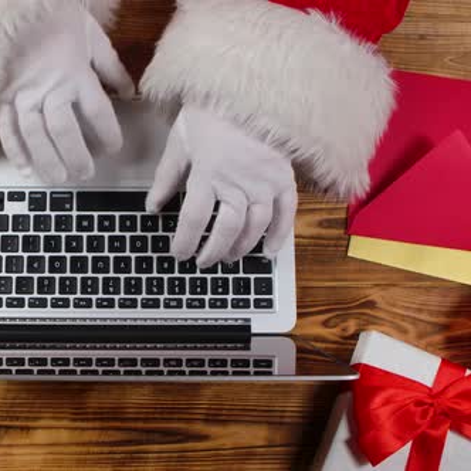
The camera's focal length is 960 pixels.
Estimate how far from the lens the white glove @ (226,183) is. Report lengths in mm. roughly 785 mm
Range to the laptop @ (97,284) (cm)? roughly 82.9 cm
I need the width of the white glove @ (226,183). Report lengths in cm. roughly 11.4 cm
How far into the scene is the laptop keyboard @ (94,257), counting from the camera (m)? roughly 0.833 m
